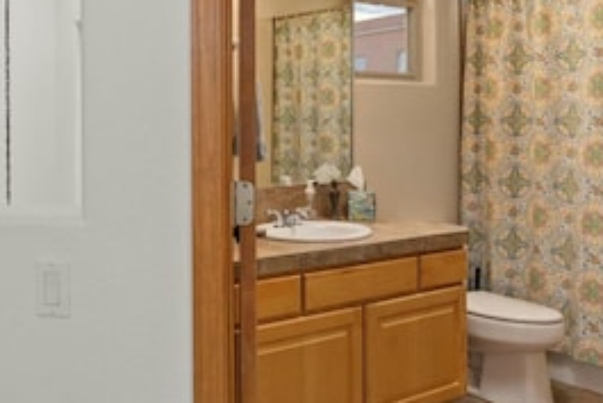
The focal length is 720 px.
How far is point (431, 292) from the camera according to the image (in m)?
2.98

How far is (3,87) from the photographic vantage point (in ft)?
13.1

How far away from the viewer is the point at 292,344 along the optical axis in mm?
2501

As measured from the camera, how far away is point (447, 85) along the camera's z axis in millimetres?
3926

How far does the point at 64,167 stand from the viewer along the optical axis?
424 centimetres

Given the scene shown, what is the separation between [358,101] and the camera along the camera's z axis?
3.43m

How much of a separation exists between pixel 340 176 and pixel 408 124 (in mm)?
586

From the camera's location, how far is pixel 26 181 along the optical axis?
419 cm

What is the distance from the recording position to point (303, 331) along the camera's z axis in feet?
8.28

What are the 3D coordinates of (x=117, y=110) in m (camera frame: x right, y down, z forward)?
(-0.35, -0.17, 1.33)

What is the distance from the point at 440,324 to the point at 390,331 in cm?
28

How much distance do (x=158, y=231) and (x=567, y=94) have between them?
111 inches

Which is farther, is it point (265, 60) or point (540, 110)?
point (540, 110)

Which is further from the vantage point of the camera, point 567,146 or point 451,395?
point 567,146

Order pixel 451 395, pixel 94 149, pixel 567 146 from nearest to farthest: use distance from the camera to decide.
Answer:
pixel 94 149 < pixel 451 395 < pixel 567 146

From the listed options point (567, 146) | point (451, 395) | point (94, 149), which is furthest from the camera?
point (567, 146)

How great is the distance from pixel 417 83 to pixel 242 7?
243 cm

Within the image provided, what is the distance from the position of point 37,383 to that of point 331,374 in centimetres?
141

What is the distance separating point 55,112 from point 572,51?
9.30 ft

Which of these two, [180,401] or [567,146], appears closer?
[180,401]

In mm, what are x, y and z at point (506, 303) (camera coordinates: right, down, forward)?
(895, 449, 3599)

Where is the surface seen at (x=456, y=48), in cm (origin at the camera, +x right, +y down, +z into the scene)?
(78, -81, 394)

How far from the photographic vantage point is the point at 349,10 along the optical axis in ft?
10.9
